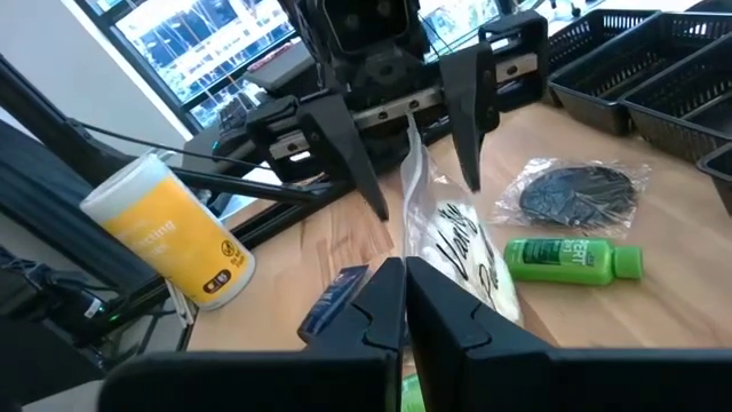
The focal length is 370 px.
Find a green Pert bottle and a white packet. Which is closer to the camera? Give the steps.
Green Pert bottle: pixel (583, 261), depth ≈ 27.9 cm
White packet: pixel (446, 234), depth ≈ 14.7 cm
Compare the depths: 14.7 < 27.9
Answer: white packet
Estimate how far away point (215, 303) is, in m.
0.519
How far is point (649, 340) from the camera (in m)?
0.241
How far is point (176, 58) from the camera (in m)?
2.961
